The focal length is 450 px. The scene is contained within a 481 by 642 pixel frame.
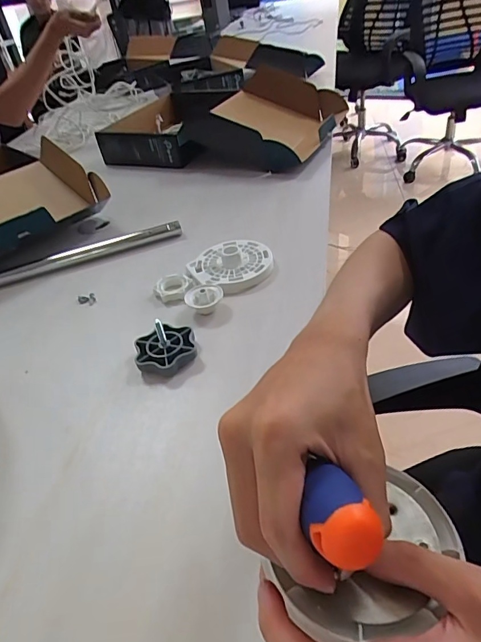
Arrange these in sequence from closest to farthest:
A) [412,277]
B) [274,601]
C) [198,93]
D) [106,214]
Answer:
[274,601], [412,277], [106,214], [198,93]

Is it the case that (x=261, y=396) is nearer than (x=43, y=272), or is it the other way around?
(x=261, y=396)

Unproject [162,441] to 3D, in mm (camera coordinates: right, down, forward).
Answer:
(-81, 124, 468)

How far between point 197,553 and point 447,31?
7.057 ft

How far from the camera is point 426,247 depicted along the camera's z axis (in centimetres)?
39.4

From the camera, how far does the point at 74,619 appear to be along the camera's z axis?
343 millimetres

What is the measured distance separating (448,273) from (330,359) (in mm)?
171

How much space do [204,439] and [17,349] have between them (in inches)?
11.58

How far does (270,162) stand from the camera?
34.57 inches

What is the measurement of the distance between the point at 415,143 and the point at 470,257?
221.1cm

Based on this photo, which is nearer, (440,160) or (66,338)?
(66,338)

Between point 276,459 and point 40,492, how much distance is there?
1.063ft

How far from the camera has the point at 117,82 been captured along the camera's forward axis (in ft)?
4.349

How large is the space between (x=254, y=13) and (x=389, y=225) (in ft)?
6.727

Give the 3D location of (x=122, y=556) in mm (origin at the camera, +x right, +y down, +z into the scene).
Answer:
(-99, 198, 382)

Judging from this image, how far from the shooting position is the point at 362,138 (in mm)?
2376

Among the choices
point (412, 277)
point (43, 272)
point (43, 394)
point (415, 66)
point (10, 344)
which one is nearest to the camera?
point (412, 277)

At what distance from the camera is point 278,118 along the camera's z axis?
103.0cm

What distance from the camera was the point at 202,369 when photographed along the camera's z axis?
1.744 ft

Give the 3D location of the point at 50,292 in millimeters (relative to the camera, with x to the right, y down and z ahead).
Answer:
(-284, -43, 677)

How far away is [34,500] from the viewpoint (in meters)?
0.428

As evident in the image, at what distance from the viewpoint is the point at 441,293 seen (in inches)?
14.87
